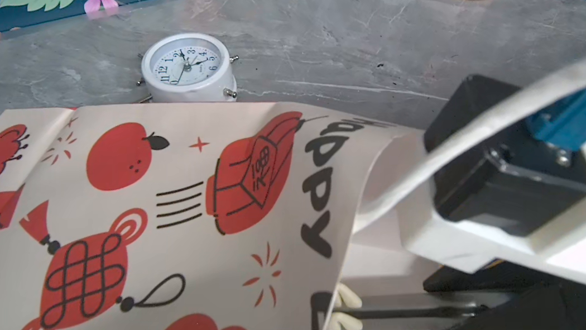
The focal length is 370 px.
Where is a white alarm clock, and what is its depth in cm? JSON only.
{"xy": [186, 66], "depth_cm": 36.1}
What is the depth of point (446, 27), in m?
0.524
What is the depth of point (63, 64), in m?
0.395
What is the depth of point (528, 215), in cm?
10.3
